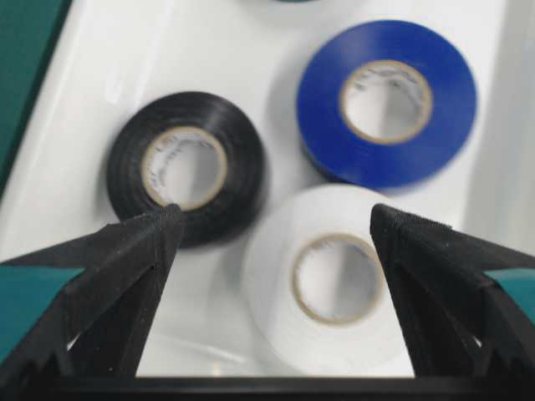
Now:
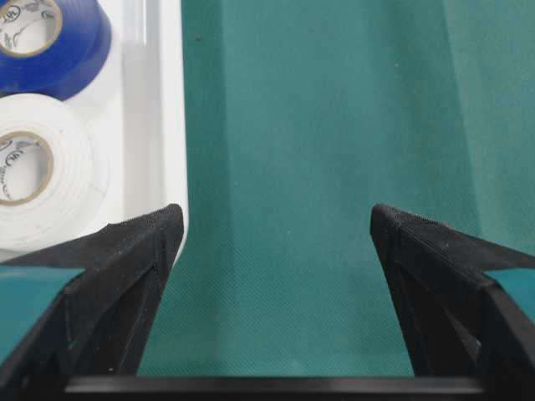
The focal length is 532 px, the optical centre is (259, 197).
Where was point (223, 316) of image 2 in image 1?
out of view
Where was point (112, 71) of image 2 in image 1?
[459, 179]
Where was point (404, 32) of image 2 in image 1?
out of view
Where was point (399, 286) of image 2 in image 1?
on the gripper
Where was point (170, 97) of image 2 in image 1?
out of view
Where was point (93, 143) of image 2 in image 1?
hidden
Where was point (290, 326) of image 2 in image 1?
out of view
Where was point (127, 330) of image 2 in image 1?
on the gripper
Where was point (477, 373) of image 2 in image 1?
on the gripper
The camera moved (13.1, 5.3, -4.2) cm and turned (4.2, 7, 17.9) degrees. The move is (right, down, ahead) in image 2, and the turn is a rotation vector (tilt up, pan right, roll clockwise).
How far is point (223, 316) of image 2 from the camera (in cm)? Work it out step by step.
Same point in image 1: out of view, so can't triangulate
Estimated depth ≈ 24.4 cm
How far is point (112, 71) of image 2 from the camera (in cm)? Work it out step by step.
Same point in image 1: (459, 179)
Lens distortion: small
Without the rotation = (459, 179) rotated by (-4.2, -7, -17.9) degrees = (380, 169)
Disparity in x = 380 - 112 = 268 px
Pixels from centre = 380 - 259 = 121 px
Depth = (focal length × move right - pixels from centre × move ahead) / disparity = (532 × 13.1 - 121 × (-4.2)) / 268 = (6969.2 - (-508.2)) / 268 = 7477.4 / 268 = 27.9 cm
